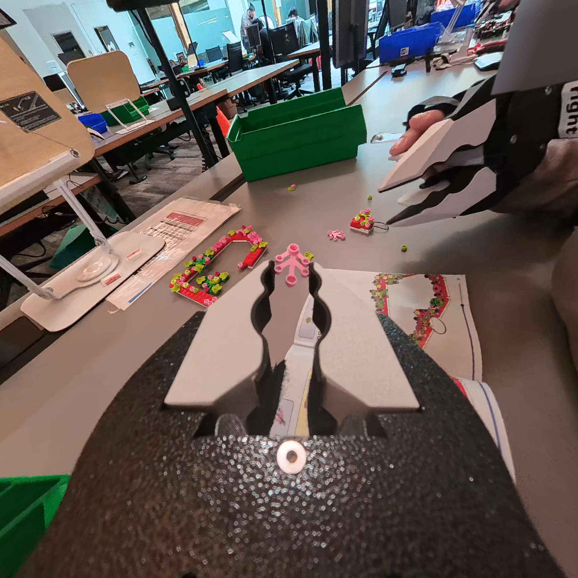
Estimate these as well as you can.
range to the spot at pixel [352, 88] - 46 inches
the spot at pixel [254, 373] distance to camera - 3 inches
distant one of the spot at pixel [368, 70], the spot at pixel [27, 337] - The spot at pixel [368, 70]
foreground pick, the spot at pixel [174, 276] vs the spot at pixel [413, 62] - The spot at pixel [174, 276]
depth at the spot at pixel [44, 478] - 7 inches
